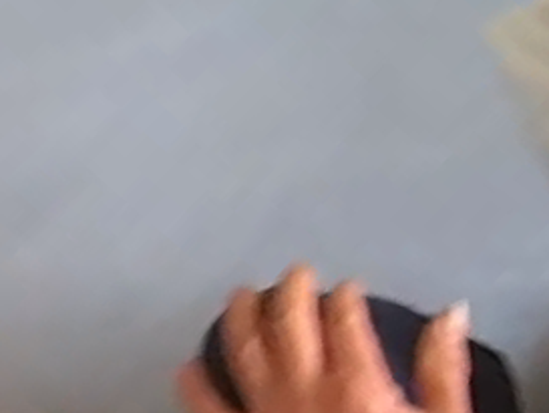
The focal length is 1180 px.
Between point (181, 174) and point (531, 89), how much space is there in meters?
0.472

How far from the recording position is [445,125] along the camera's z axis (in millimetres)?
1128

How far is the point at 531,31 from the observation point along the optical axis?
0.677m

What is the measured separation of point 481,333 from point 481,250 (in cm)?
7.5

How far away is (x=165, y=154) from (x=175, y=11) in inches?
5.55

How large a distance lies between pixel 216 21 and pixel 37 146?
0.203 metres

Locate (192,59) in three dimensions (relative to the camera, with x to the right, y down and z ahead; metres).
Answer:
(-0.077, -0.136, 1.098)

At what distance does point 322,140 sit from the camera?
3.622 feet

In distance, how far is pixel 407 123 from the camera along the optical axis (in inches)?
44.26

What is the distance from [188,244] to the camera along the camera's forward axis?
3.637 feet

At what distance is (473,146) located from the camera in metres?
1.119

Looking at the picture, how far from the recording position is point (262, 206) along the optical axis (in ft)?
3.576

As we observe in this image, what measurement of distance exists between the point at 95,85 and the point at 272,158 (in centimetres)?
17.2

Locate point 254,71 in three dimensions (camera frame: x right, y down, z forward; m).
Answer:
(-0.019, -0.128, 1.122)

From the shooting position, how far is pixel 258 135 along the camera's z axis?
1.096 m

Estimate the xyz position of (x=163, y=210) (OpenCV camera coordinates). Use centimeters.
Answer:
(-10.1, 0.3, 110.3)

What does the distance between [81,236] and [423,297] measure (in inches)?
12.64

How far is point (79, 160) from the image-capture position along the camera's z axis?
1.098 meters
